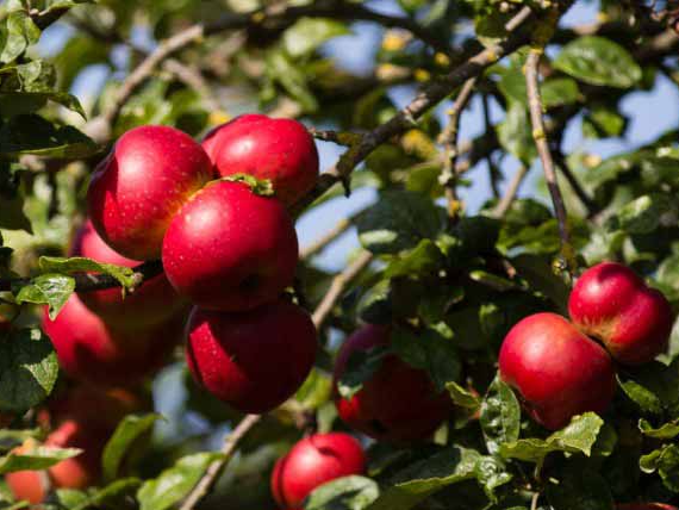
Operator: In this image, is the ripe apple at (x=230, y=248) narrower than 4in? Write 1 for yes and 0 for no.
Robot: 1
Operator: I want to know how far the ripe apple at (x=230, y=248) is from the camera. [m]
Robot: roughly 0.859m
